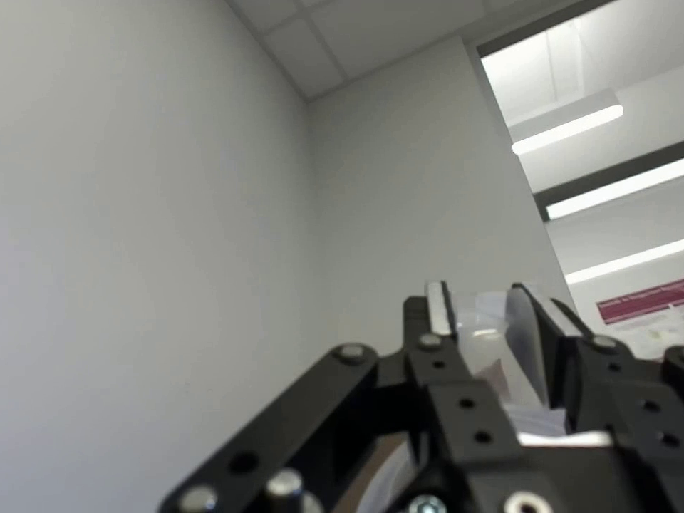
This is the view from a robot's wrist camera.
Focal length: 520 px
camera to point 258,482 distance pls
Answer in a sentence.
From where the picture was taken, point 258,482 is about 9 cm away.
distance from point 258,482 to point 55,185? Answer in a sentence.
Between point 258,482 and point 55,185, the distance is 73 cm.
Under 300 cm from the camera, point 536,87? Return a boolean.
true
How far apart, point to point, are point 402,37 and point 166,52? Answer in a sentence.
The 3D distance between point 402,37 and point 166,52 comes to 83 cm.
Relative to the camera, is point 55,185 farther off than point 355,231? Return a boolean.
false
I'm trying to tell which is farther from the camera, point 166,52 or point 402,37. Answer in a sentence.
In this photo, of point 166,52 and point 402,37, the more distant one is point 402,37.
